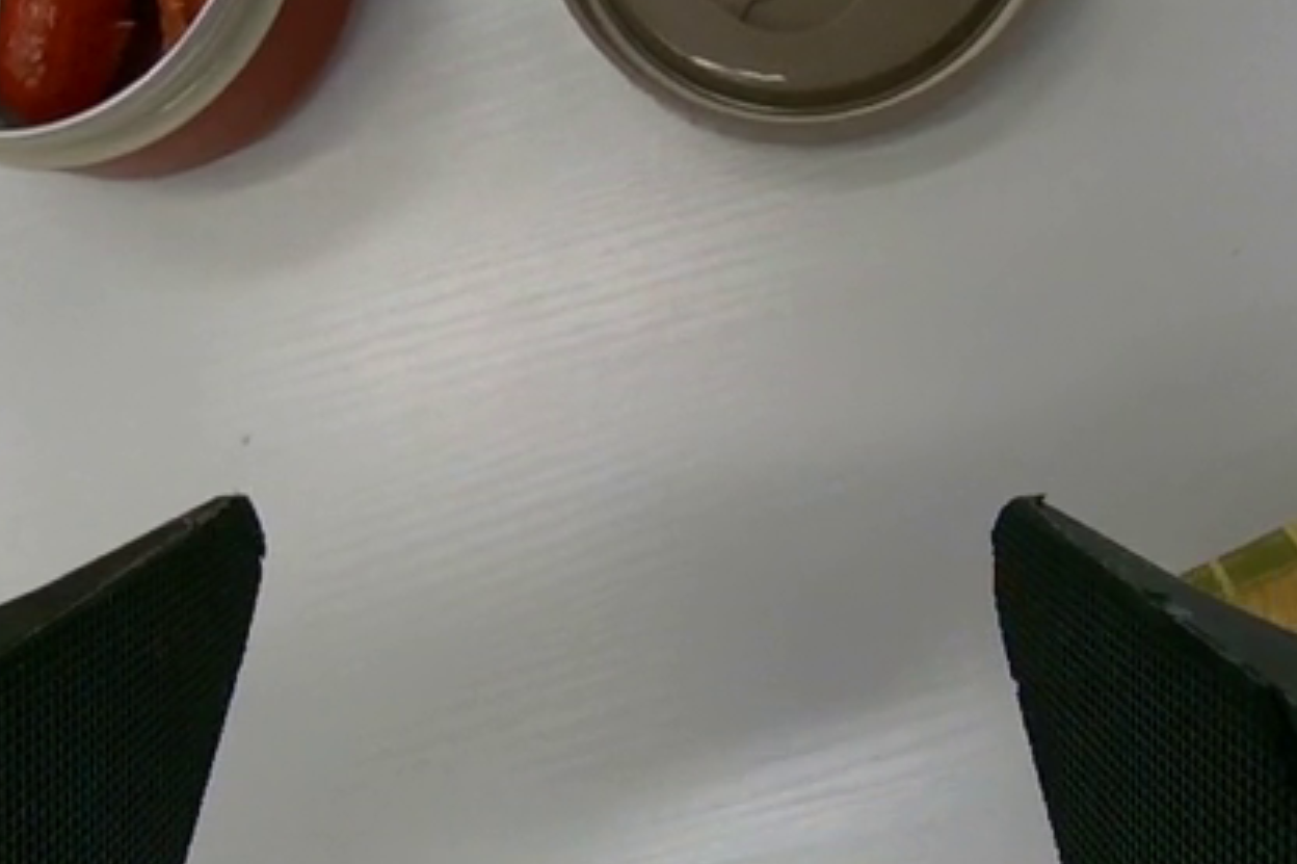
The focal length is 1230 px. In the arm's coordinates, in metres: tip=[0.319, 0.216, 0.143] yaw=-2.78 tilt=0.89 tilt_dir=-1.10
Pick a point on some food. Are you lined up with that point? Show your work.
Food: pixel (63, 10)
Going straight down, the gripper lands at: (702, 460)
Gap right in the image: about -0.138 m
Gap up in the image: about 0.098 m
Image right, in the arm's axes = (cos(yaw), sin(yaw)) = (cos(-2.78), sin(-2.78)) = (-0.935, -0.354)
Image up, in the arm's axes = (-sin(yaw), cos(yaw)) = (0.354, -0.935)
Move = gap right * image right + gap up * image up = -0.138 * (-0.935, -0.354) + 0.098 * (0.354, -0.935) = (0.164, -0.043) m
New position = tip + move = (0.319, 0.216) + (0.164, -0.043) = (0.483, 0.173) m
Distance to move = sqrt(0.164^2 + (-0.043)^2) = 0.170 m
Lined up (within 0.02 m)? 0.170 >= 0.02, so no
